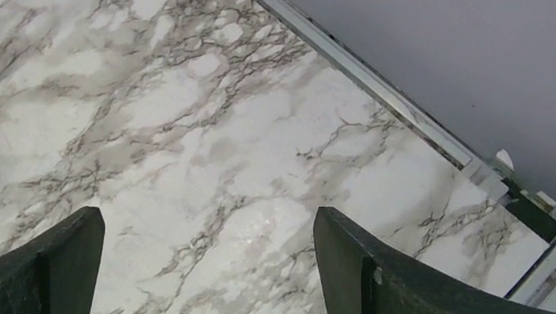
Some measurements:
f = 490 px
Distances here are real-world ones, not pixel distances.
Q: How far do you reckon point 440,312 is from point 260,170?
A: 0.370 meters
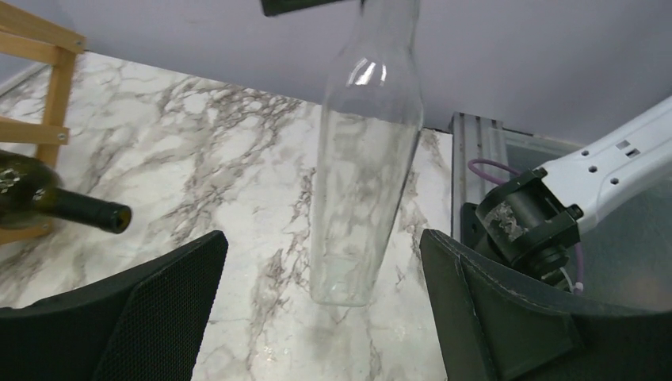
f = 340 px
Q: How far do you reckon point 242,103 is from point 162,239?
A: 0.277 meters
